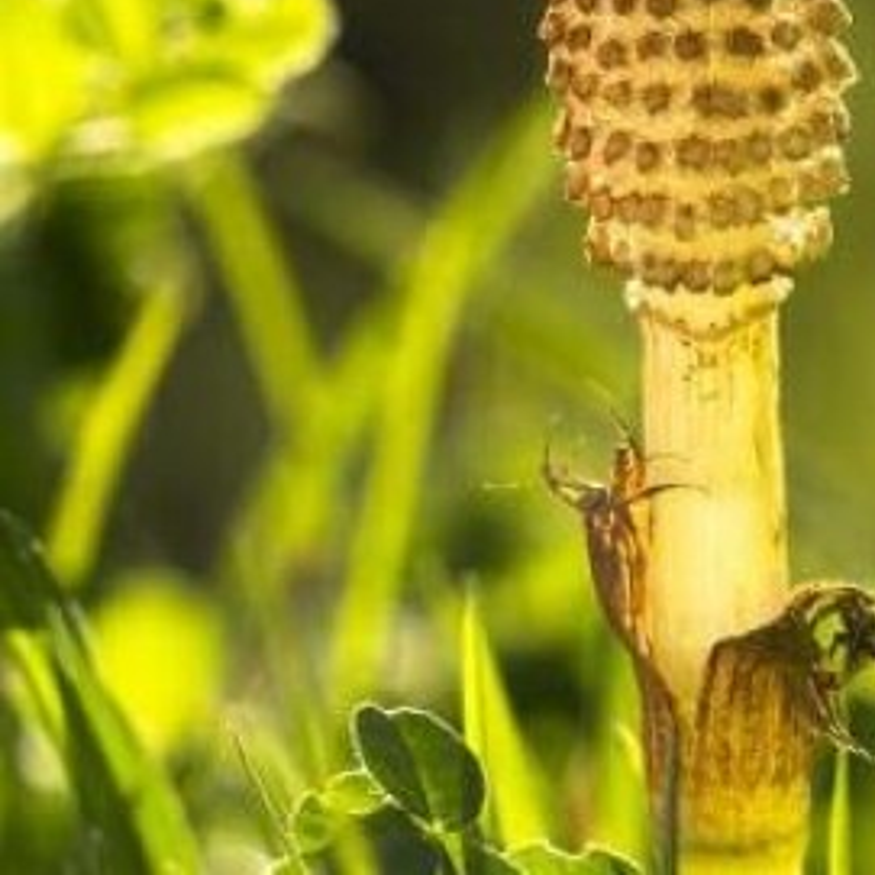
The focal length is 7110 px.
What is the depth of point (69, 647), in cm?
28.2
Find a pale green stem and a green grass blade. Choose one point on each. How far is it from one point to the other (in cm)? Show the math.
Pale green stem: at (114, 431), depth ≈ 33.6 cm
Green grass blade: at (421, 385), depth ≈ 33.1 cm
Offset in the image plane ≈ 1.5 cm
Depth offset = 33.6 − 33.1 = 0.5 cm
Total distance = √(offset in the image plane² + depth offset²) = √(1.5² + 0.5²) = 1.6 cm
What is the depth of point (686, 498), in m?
0.258
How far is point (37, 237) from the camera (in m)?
0.355
